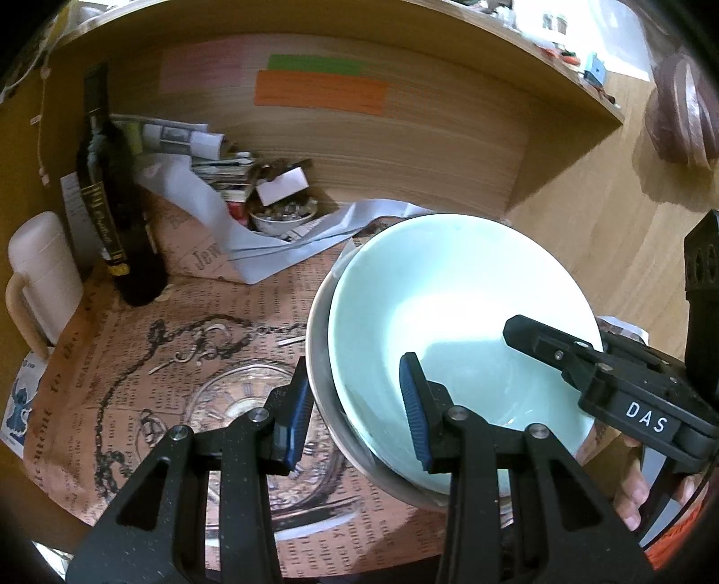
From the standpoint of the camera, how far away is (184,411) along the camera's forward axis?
0.574 ft

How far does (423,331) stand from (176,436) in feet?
0.45

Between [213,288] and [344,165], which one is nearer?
[213,288]

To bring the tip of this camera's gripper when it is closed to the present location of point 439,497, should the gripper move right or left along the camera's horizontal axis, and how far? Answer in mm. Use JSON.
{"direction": "right", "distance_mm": 29}

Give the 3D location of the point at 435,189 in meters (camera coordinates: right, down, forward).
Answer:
(0.147, -0.193, 0.495)

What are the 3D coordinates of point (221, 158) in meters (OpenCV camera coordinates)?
(-0.188, -0.180, 0.312)

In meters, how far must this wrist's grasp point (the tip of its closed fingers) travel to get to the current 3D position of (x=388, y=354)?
0.02

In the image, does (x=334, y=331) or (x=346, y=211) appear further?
(x=346, y=211)

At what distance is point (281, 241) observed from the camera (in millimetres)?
372

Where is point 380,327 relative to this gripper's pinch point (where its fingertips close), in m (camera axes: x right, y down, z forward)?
(0.012, -0.015, 0.016)

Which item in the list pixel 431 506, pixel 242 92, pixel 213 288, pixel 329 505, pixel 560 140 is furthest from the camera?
pixel 560 140

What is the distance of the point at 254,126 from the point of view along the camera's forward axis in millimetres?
365

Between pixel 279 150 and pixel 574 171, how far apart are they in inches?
20.06

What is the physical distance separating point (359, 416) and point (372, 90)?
45.4cm

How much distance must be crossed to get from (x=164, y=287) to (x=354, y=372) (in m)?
0.30

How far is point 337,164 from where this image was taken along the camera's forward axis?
437mm

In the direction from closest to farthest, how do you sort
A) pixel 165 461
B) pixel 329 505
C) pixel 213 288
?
1. pixel 165 461
2. pixel 329 505
3. pixel 213 288

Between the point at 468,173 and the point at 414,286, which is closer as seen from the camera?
the point at 414,286

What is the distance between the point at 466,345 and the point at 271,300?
0.22 m

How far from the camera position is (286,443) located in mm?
68

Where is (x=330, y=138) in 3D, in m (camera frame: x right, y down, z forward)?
(-0.047, -0.249, 0.404)

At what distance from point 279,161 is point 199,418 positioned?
358mm

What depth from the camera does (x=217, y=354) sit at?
0.23 meters

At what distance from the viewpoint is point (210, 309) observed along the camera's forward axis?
10.71 inches

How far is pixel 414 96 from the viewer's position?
1.222 ft

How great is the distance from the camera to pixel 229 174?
0.992 feet

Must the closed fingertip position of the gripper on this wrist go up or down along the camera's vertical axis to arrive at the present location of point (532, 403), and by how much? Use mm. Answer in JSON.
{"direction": "down", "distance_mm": 31}
